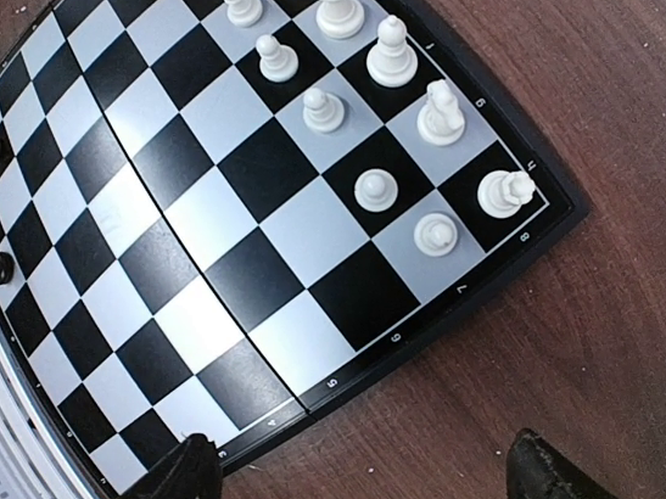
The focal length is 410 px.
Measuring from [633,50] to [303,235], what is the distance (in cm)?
18.5

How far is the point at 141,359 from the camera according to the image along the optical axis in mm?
173

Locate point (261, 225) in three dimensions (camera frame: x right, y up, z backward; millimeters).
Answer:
(-28, 9, -162)

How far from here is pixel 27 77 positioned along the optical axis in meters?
0.182

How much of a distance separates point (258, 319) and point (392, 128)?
92 mm

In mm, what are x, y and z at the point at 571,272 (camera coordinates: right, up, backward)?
(104, -10, -160)

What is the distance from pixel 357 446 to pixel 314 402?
0.036 meters

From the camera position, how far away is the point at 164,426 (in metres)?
0.173

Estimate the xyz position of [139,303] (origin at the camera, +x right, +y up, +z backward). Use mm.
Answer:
(-87, -25, -171)

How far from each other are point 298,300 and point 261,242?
0.088 feet

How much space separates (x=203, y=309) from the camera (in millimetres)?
167

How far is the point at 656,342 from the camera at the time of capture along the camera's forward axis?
6.03 inches

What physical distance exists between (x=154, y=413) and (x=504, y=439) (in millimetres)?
164

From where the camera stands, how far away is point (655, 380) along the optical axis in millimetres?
153

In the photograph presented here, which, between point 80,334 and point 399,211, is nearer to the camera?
point 399,211

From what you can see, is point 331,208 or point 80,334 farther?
point 80,334

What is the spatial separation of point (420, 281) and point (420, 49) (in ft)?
0.304

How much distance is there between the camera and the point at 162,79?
0.167 m

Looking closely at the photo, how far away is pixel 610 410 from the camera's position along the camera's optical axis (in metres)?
0.157

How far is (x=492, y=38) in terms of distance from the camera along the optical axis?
0.529 ft
